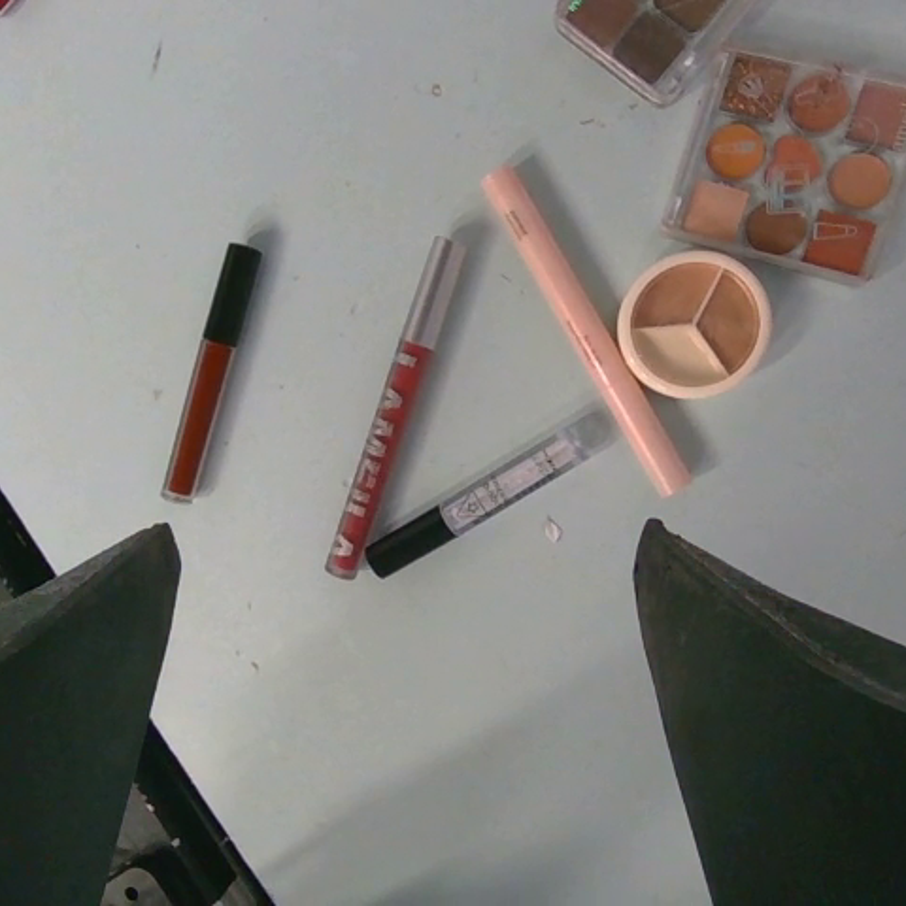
**Question:** In image terms, which way, right or left, should the gripper shift to go from the red gloss tube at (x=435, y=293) over to the round compact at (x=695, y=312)?
A: left
B: right
**Answer:** B

**Question:** If the photo is flipped horizontally, on which side of the round compact would the red gloss tube appear: right or left?
A: left
B: right
**Answer:** B

